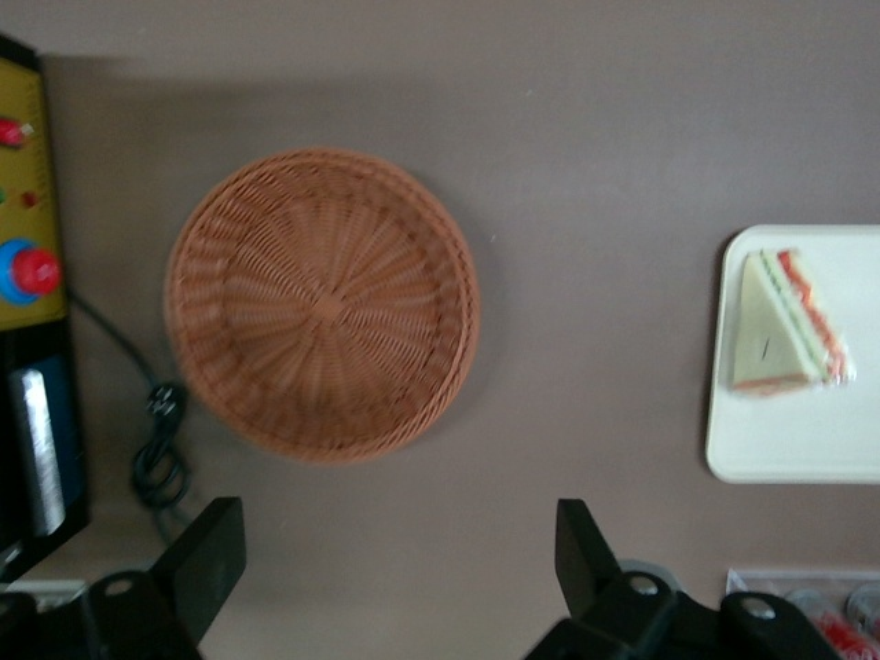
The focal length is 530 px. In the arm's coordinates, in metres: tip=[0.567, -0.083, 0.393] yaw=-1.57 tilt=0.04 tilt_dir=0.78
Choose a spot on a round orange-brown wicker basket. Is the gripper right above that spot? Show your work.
Round orange-brown wicker basket: pixel (323, 304)
Where the gripper would land: (439, 338)
Error right in the picture ≈ -0.115 m
Error up in the picture ≈ 0.034 m
Picture right, in the arm's axes = (cos(yaw), sin(yaw)) = (cos(-1.57), sin(-1.57)) = (0.001, -1.000)
Picture up, in the arm's axes = (-sin(yaw), cos(yaw)) = (1.000, 0.001)
Move = error right * picture right + error up * picture up = -0.115 * (0.001, -1.000) + 0.034 * (1.000, 0.001) = (0.034, 0.115) m
Target = tip + move = (0.567, -0.083) + (0.034, 0.115) = (0.601, 0.032) m
Length of the move = sqrt(0.034^2 + 0.115^2) = 0.120 m
Lined up (within 0.02 m)? 0.120 >= 0.02, so no
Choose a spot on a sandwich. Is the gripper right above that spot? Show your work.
Sandwich: pixel (784, 329)
Where the gripper would land: (439, 338)
Error right in the picture ≈ 0.308 m
Error up in the picture ≈ 0.013 m
Picture right, in the arm's axes = (cos(yaw), sin(yaw)) = (cos(-1.57), sin(-1.57)) = (0.001, -1.000)
Picture up, in the arm's axes = (-sin(yaw), cos(yaw)) = (1.000, 0.001)
Move = error right * picture right + error up * picture up = 0.308 * (0.001, -1.000) + 0.013 * (1.000, 0.001) = (0.013, -0.308) m
Target = tip + move = (0.567, -0.083) + (0.013, -0.308) = (0.580, -0.391) m
Length of the move = sqrt(0.013^2 + (-0.308)^2) = 0.308 m
Lined up (within 0.02 m)? 0.308 >= 0.02, so no
